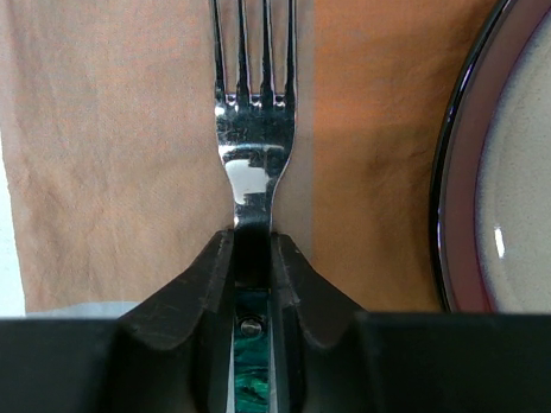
### Would the plate at pixel (461, 179) have to move leftward in the picture to reach its centre? Format: JSON
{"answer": "yes"}

### Compared with panning left, does panning the camera right carry less or more chance of the plate at pixel (461, 179) blocking the middle of the view? Format: JSON
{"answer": "more"}

